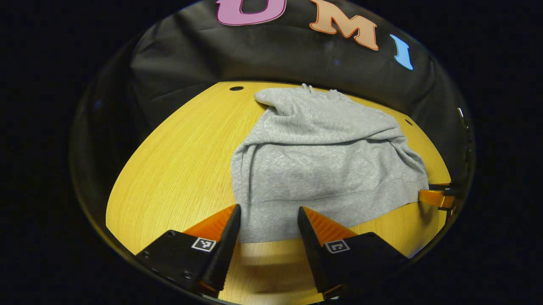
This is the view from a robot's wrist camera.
Behind the surface at (381, 174), at a greater camera distance, sits the surface at (155, 150), by 1.4 inches.
Relative to the camera, the surface at (186, 210) sits at a depth of 5.3 inches.
Between the surface at (293, 155) and the surface at (266, 109), the one that lies farther from the camera is the surface at (266, 109).
Relative to the camera, the surface at (330, 193) sits at a depth of 6.0 inches.
The range from the camera to the surface at (205, 215) is 5.3 inches.
